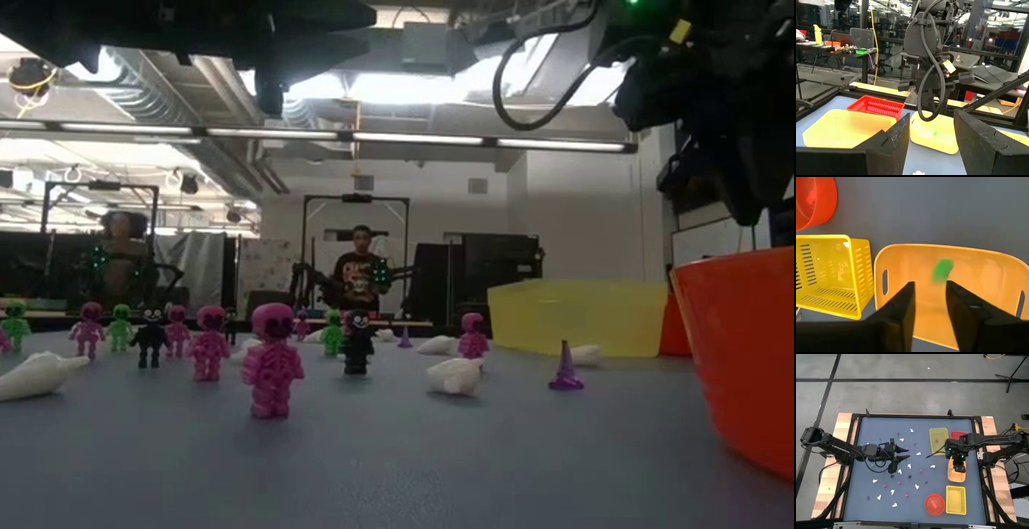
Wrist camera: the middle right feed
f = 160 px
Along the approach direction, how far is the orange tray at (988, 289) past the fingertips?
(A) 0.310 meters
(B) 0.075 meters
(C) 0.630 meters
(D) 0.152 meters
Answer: B
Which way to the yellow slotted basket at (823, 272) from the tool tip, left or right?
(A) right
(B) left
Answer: B
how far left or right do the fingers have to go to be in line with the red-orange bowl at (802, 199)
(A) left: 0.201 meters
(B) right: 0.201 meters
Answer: A
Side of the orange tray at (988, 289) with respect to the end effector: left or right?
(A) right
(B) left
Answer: A
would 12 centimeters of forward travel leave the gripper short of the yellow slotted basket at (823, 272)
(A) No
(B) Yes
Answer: B
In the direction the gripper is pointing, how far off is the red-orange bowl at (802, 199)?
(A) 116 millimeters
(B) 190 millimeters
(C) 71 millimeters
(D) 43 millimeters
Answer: B
